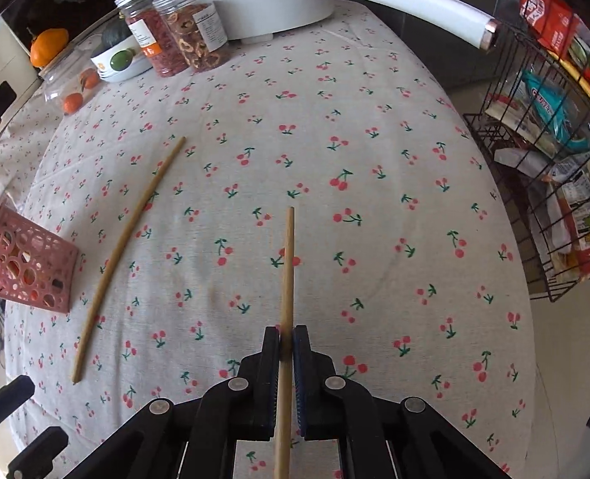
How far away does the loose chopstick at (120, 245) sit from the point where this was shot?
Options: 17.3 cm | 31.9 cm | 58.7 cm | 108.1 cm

17.3 cm

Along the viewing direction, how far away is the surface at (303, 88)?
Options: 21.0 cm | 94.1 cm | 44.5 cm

21.0 cm

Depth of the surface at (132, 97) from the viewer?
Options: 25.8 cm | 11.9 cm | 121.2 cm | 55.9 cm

25.8 cm

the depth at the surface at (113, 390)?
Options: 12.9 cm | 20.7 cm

12.9 cm

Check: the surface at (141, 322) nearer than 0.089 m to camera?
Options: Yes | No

No

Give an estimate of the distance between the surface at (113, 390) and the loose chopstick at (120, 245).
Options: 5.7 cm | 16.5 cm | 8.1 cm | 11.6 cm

11.6 cm

